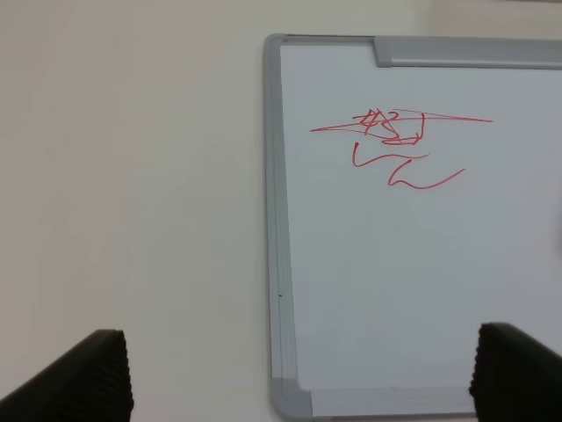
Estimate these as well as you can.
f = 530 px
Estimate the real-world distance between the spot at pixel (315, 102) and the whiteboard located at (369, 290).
8 inches

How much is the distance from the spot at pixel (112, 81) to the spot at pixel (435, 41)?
13 inches

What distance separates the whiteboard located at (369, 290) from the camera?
16 inches

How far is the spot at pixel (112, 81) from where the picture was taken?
20 inches

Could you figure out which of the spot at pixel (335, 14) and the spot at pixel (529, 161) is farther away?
the spot at pixel (335, 14)

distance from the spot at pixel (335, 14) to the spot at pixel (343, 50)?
2 inches

